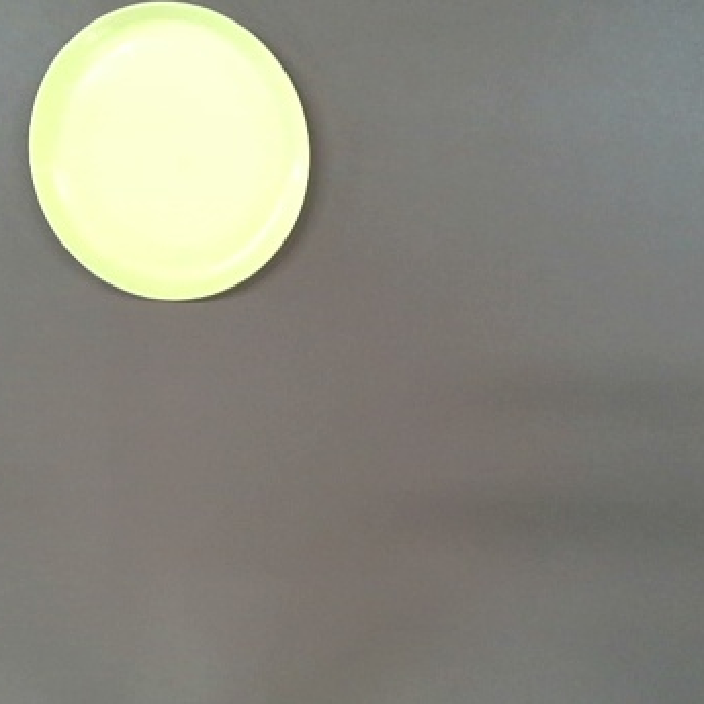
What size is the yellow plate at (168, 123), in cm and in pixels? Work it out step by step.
True span ≈ 18.8 cm
Edge pixels: (168, 3), (168, 299)
Span in the image = 299 - 3 = 296 px
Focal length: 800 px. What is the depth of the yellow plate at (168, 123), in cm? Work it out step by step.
Depth = focal length · true span / span in the image = 800 · 18.8 / 296 = 50.8 cm
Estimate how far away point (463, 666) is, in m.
0.666
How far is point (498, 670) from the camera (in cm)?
66.7
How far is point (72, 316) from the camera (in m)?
0.576
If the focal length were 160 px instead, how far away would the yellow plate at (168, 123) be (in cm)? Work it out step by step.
Depth = focal length · true span / span in the image = 160 · 18.8 / 296 = 10.2 cm
